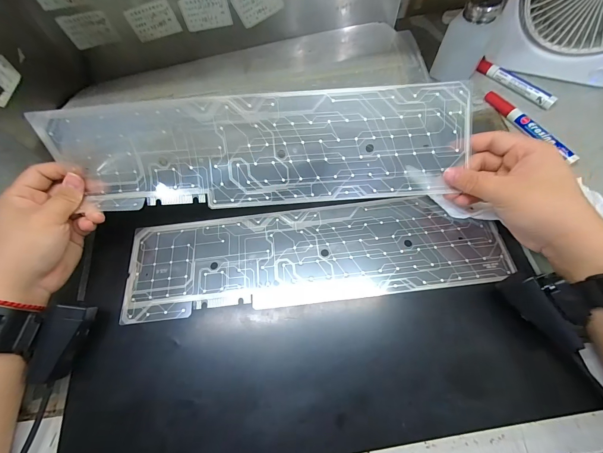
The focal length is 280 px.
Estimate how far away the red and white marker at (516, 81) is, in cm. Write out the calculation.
Edges: (479, 62), (553, 105)
Physical size across the line of sight ≈ 12.1 cm
Apparent size = √((553 - 479)² + (105 - 62)²) = 86 px
Distance = focal length · physical size / apparent size = 280 · 12.1 / 86 = 39.4 cm
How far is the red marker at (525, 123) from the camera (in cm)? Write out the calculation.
Edges: (485, 94), (574, 162)
Physical size across the line of sight ≈ 14.7 cm
Apparent size = √((574 - 485)² + (162 - 94)²) = 112 px
Distance = focal length · physical size / apparent size = 280 · 14.7 / 112 = 36.8 cm
